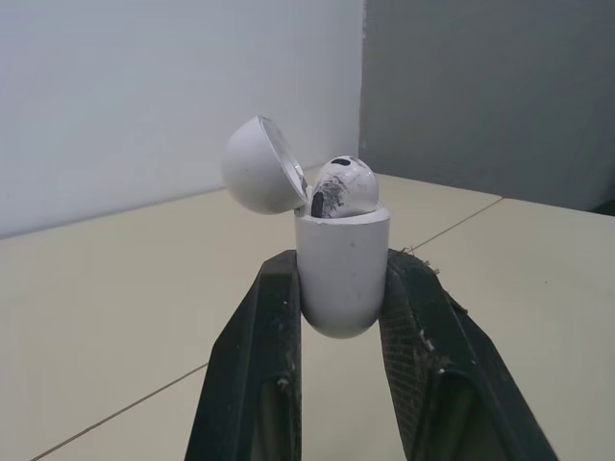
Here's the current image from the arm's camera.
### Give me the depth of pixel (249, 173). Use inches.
I'd estimate 2.9 inches.

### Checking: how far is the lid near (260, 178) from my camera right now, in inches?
Around 2.9 inches.

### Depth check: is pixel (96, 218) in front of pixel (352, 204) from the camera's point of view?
No.

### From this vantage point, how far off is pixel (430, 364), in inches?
I'd say 2.4 inches.

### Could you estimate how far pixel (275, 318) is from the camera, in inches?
Pixel (275, 318) sits about 2.6 inches away.

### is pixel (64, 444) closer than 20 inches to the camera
Yes.

